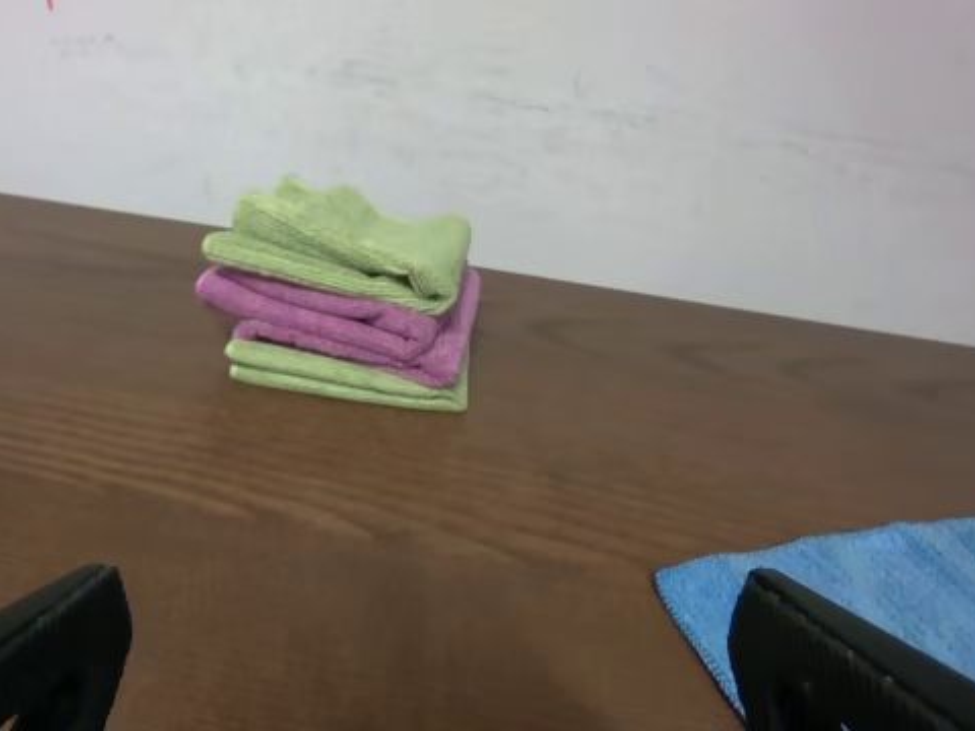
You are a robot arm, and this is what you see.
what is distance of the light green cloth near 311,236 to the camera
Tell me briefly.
Roughly 38.8 centimetres from the viewpoint.
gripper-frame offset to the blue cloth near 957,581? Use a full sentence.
The gripper should go 28.3 centimetres to the right, 18.2 centimetres down and 19.0 centimetres forward.
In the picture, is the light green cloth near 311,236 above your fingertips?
Yes.
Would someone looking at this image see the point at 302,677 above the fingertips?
No.
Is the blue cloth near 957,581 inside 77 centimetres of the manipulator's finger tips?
Yes.
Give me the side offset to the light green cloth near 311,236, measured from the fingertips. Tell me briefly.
That's 6.6 centimetres to the left.
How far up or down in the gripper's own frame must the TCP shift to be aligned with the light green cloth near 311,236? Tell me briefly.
It's 3.0 centimetres down.
